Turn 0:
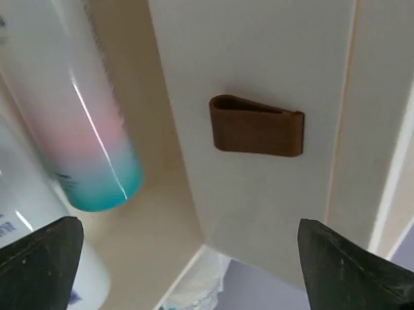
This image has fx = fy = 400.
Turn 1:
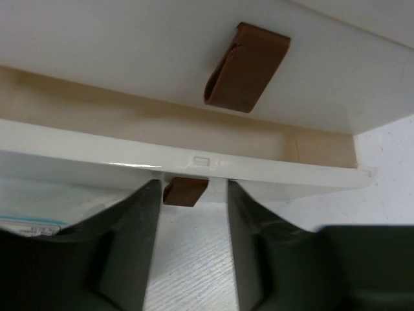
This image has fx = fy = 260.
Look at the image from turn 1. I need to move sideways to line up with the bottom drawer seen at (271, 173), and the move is 4.5 cm to the right.
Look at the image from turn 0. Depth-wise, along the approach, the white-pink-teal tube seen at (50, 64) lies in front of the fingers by 6.0 cm.
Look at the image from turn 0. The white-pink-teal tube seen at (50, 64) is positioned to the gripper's left.
